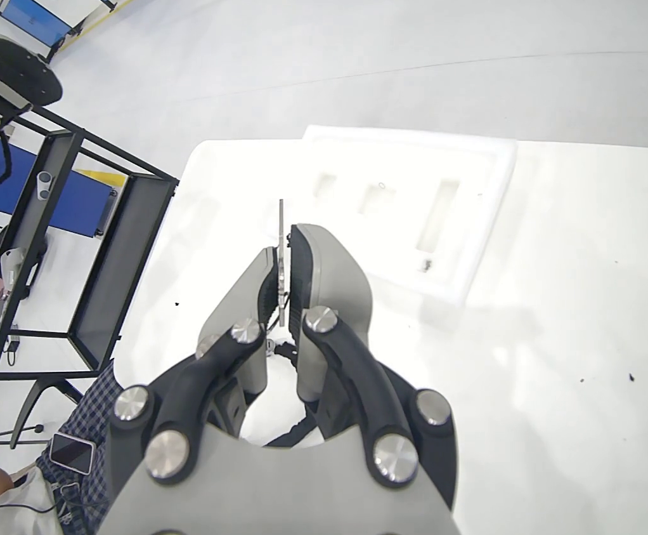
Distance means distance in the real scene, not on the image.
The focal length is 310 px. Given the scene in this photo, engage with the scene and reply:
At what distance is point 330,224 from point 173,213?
448 mm

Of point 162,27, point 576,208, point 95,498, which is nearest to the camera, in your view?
point 576,208

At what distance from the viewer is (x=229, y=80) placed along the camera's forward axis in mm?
1802

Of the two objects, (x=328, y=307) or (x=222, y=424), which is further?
(x=328, y=307)

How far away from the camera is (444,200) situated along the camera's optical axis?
1.278 ft

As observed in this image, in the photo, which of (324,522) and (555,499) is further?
(555,499)

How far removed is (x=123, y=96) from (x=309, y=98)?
2413 millimetres

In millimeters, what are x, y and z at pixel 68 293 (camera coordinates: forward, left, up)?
(2099, 1971, -211)

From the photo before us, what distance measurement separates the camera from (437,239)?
385mm

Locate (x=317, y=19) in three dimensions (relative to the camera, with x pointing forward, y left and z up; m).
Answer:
(1.535, 0.035, 1.347)

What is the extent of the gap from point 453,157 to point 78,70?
17.775 ft

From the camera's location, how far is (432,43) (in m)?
1.17

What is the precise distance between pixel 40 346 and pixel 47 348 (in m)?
0.14

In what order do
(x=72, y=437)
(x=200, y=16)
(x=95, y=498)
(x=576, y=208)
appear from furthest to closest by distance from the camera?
(x=200, y=16) → (x=72, y=437) → (x=95, y=498) → (x=576, y=208)

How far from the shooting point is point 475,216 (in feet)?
1.21

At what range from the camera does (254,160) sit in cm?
59.3

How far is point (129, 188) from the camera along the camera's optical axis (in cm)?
121.0

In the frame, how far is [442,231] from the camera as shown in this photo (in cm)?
38.2

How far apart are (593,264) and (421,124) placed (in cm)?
94.1

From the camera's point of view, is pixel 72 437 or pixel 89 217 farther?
pixel 89 217

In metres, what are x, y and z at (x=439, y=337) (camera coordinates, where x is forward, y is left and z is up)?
(0.387, -0.137, -0.085)

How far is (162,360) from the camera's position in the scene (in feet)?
1.95

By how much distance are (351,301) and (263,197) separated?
501 mm
